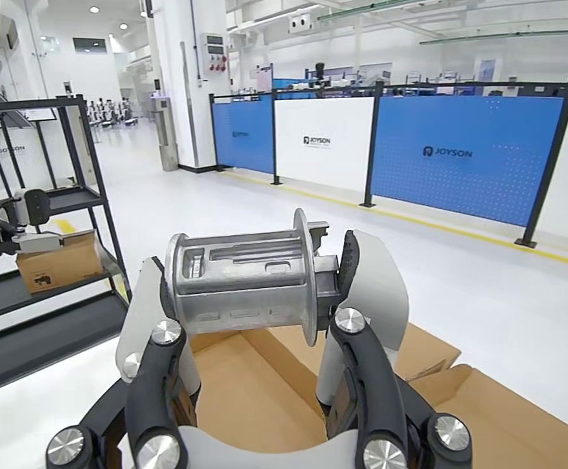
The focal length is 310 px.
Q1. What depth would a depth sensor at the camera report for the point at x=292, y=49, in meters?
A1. 5.53 metres

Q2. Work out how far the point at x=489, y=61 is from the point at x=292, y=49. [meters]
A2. 3.18 metres

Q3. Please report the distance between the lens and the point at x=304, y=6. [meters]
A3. 5.18 metres

